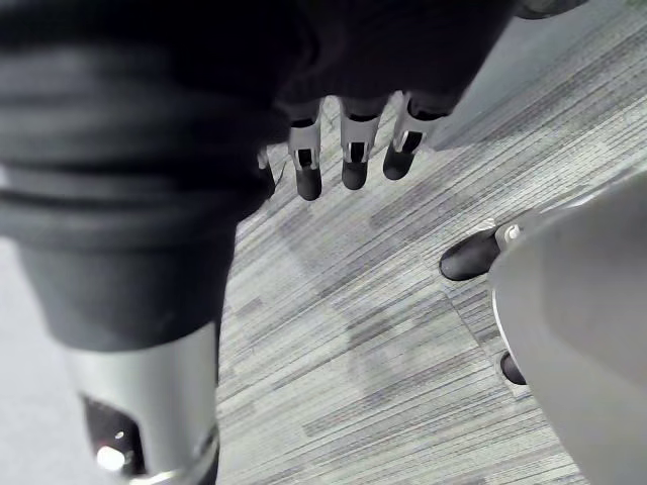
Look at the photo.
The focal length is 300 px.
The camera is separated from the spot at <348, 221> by 0.663 meters.
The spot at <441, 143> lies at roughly 0.574 meters from the camera.
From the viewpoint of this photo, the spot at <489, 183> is 0.551 meters away.
